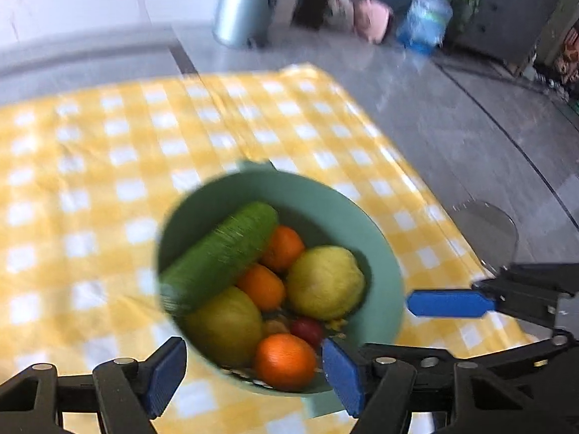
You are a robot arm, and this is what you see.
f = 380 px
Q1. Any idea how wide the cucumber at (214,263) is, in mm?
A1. Around 38mm, I'd say.

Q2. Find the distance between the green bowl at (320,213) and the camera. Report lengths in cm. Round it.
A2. Maybe 35cm.

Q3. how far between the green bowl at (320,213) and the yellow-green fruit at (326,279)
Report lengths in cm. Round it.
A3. Straight line: 8cm.

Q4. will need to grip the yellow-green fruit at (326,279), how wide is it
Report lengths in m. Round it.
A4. Looks like 0.07m.

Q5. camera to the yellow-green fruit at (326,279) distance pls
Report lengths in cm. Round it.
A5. Depth: 31cm.

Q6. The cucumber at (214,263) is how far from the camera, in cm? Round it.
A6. I'd estimate 25cm.

